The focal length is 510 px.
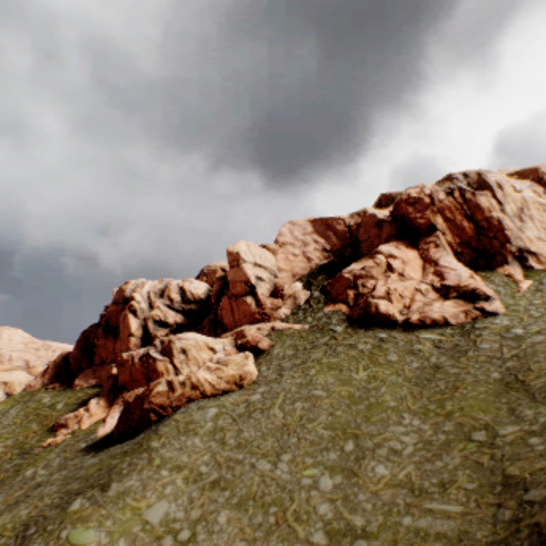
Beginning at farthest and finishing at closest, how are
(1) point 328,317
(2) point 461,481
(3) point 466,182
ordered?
(3) point 466,182, (1) point 328,317, (2) point 461,481

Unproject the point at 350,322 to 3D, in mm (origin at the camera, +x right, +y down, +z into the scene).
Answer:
(6814, 4464, 43734)

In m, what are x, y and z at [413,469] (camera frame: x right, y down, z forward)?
(7.32, 10.23, 25.01)

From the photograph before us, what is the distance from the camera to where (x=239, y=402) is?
3484 cm

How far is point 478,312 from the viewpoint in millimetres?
41026

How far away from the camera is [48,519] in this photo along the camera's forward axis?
25.7 m

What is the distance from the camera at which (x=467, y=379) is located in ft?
106

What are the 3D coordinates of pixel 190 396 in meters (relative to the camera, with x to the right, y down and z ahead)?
(-5.84, 8.96, 35.57)

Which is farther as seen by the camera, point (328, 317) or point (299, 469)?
point (328, 317)

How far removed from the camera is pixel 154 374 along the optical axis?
1750 inches

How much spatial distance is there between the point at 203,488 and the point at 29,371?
160 feet

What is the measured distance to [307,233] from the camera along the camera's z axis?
58.9m

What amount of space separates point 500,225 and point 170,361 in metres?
33.5

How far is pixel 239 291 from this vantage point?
51917mm

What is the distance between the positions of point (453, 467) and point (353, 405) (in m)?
8.86

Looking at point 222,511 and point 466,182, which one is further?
point 466,182

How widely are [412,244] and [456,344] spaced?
49.3ft

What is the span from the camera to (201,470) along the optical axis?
91.6 feet

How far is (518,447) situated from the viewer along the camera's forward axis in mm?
23723

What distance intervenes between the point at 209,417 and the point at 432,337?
1854 cm

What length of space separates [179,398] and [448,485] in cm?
1959

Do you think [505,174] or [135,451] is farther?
[505,174]

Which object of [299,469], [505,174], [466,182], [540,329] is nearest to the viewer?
[299,469]
